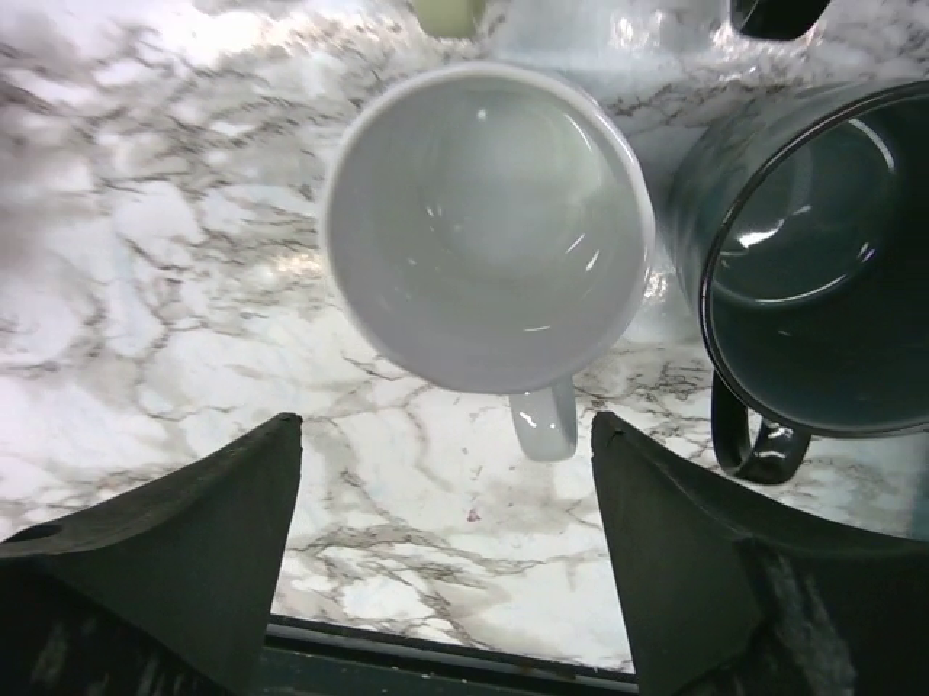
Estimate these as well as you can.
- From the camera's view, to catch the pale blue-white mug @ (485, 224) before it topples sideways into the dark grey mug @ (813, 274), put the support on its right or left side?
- Right
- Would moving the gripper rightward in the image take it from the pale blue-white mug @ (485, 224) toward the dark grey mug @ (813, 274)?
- Yes
